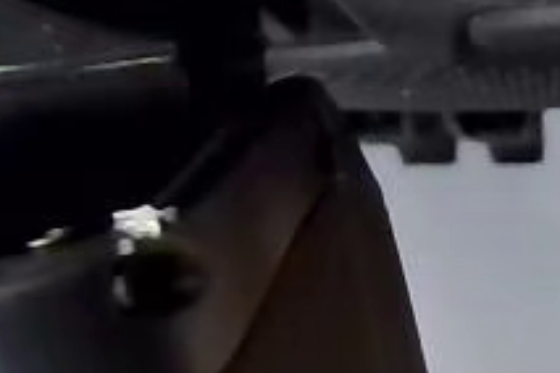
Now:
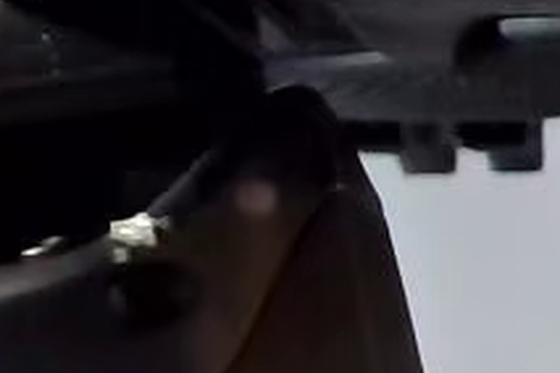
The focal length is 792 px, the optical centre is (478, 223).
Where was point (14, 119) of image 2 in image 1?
on the gripper
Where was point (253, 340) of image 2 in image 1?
on the gripper
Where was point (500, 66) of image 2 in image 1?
on the gripper
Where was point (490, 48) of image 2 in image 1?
on the gripper
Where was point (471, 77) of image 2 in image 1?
on the gripper
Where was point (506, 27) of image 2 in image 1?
on the gripper
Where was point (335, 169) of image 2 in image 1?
on the gripper
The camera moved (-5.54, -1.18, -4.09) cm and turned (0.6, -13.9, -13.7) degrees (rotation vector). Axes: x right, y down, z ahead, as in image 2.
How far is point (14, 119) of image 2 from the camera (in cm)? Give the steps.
Same point in image 1: it moves with the camera, so can't triangulate
Depth ≈ 6.2 cm
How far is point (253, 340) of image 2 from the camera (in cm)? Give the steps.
Same point in image 1: it moves with the camera, so can't triangulate
Depth ≈ 6.0 cm
